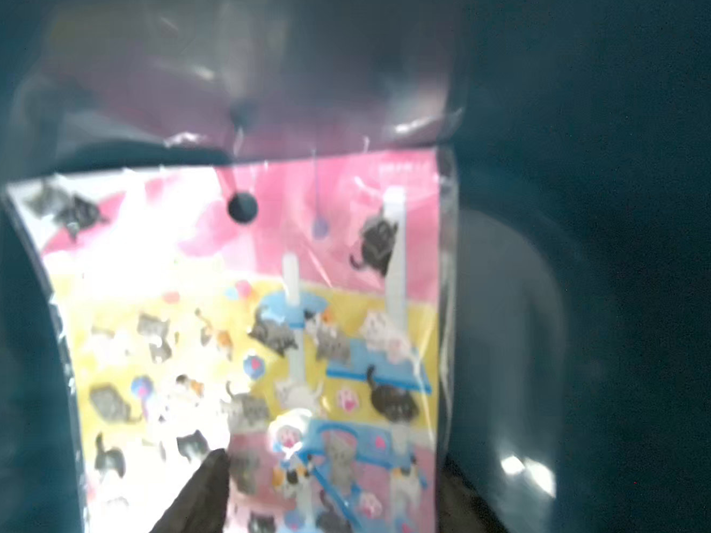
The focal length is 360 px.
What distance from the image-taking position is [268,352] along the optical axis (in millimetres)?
93

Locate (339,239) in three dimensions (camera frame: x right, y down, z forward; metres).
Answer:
(-0.004, -0.006, 0.089)

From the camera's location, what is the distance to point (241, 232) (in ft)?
0.29

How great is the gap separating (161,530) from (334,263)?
0.203ft

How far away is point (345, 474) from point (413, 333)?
1.52 inches

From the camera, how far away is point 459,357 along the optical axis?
0.09 m

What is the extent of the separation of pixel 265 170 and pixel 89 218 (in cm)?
4.7

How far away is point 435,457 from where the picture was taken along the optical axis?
3.59 inches

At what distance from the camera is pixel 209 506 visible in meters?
0.08

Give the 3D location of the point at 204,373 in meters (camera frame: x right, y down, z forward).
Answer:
(-0.041, 0.027, 0.093)

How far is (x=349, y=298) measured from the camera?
3.58 inches

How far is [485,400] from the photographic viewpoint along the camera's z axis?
9.6 centimetres

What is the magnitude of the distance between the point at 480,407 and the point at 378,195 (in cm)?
5.7

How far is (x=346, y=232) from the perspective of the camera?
0.290ft

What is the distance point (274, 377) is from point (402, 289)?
0.04 m

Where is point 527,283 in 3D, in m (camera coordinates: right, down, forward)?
(0.042, 0.004, 0.093)

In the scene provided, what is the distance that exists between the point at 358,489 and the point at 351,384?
25 millimetres

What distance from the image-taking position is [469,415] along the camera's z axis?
0.316 ft
